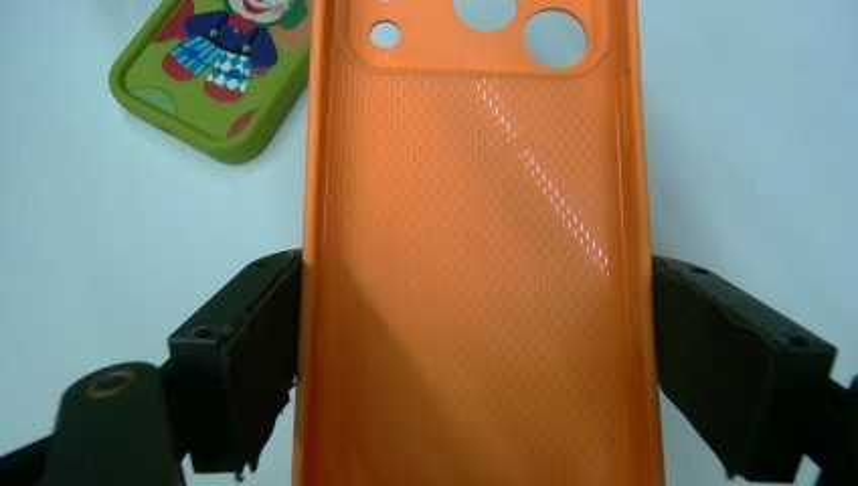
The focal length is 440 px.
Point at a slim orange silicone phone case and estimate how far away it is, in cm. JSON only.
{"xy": [478, 379], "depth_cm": 8.7}
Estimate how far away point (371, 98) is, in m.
0.096
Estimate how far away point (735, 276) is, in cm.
16.5
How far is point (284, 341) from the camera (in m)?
0.078
